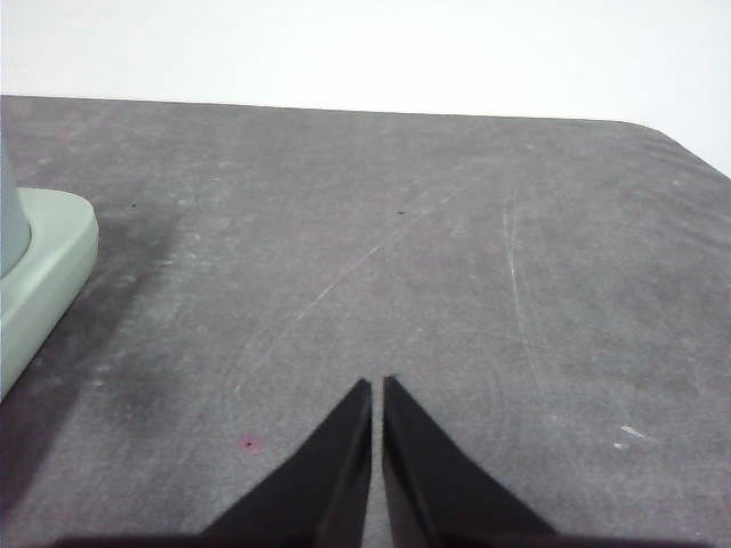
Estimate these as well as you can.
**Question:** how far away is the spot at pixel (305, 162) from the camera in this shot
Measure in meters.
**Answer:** Maybe 0.531 meters.

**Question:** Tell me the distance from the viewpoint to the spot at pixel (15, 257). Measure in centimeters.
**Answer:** It's roughly 26.1 centimeters from the lens.

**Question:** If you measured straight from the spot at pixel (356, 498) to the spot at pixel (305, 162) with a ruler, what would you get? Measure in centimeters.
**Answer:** Estimated: 46.8 centimeters.

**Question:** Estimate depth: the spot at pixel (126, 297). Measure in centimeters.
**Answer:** Roughly 33.1 centimeters.

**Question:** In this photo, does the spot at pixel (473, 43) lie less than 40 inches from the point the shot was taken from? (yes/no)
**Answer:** Yes

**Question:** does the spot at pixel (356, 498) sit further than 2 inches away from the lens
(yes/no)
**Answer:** Yes

